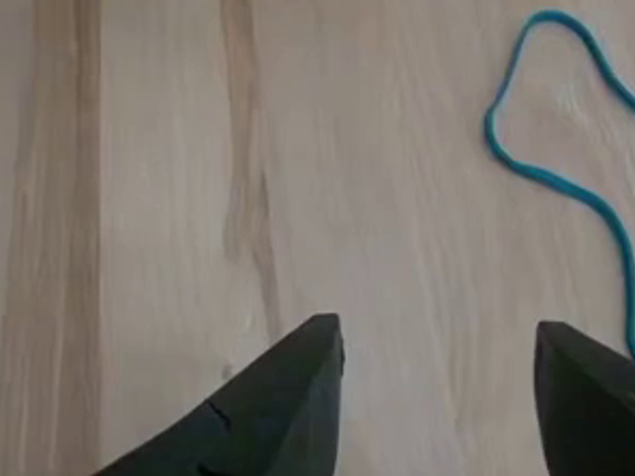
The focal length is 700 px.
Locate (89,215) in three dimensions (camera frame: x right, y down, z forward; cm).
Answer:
(-6.3, -0.6, 20.0)

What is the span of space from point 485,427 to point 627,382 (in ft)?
0.396

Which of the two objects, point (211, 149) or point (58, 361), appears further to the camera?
point (211, 149)

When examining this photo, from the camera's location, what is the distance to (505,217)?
0.716 feet

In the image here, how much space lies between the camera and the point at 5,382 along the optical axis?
182 mm

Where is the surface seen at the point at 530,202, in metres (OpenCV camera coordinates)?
(0.070, -0.012, 0.221)

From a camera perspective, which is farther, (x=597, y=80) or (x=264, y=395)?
(x=597, y=80)

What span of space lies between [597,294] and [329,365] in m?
0.150

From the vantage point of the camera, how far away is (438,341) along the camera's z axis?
0.657 ft

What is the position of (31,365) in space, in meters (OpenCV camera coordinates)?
(-0.072, 0.032, 0.184)

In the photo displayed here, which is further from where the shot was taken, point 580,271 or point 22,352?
point 580,271

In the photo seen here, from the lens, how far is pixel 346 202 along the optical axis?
21.3 centimetres

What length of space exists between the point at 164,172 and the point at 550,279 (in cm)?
12.2

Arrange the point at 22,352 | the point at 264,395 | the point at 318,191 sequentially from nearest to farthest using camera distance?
the point at 264,395, the point at 22,352, the point at 318,191

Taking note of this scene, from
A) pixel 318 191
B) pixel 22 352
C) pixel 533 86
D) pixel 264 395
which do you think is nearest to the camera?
pixel 264 395

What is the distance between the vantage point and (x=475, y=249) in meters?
0.213

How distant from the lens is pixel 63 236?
0.647ft

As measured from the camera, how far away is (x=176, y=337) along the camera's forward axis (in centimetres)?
19.1

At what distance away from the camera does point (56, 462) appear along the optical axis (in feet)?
0.579

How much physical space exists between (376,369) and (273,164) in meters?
0.069

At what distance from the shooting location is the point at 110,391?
0.604ft

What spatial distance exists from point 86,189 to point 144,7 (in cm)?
6.7

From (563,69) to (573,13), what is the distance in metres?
0.028
